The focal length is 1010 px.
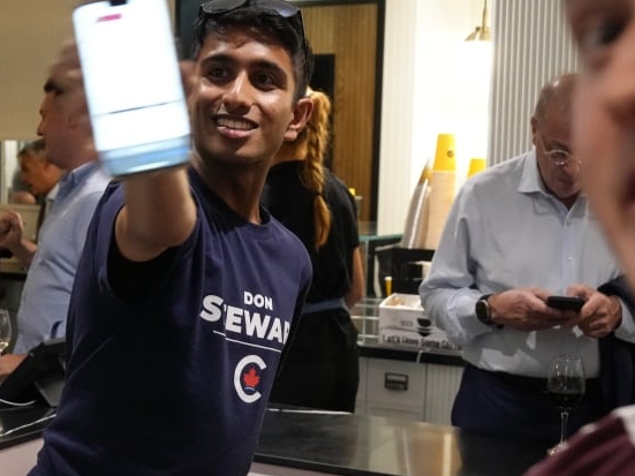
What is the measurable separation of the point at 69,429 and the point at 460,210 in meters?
1.56

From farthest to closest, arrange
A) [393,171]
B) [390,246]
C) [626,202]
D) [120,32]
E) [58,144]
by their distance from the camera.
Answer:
1. [393,171]
2. [390,246]
3. [58,144]
4. [120,32]
5. [626,202]

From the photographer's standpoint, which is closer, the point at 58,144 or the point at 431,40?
the point at 58,144

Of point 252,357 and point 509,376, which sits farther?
point 509,376

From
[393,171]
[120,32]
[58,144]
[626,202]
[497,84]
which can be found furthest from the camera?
[393,171]

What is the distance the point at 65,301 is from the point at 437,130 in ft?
14.1

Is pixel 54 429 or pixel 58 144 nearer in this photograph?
pixel 54 429

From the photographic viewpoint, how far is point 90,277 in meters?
1.22

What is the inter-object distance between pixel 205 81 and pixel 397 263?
2.72 metres

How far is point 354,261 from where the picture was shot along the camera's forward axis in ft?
11.4

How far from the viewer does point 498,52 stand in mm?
3208

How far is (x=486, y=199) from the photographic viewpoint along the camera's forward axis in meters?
2.63

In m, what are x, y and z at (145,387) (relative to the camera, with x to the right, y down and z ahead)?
(-0.21, 0.18, 1.23)

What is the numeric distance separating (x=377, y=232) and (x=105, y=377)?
181 inches

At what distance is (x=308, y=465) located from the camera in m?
2.19

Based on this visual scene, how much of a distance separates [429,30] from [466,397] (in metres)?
3.95

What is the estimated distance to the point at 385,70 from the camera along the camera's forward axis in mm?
6046

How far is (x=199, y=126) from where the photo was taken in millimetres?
1359

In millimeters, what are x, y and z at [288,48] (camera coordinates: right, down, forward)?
(-42, -275, 1467)

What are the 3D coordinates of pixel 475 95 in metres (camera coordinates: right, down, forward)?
(0.97, -0.88, 6.27)

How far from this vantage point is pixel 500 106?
3.24 meters

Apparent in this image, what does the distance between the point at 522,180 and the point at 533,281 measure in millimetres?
264

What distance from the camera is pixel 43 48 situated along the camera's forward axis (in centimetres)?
790
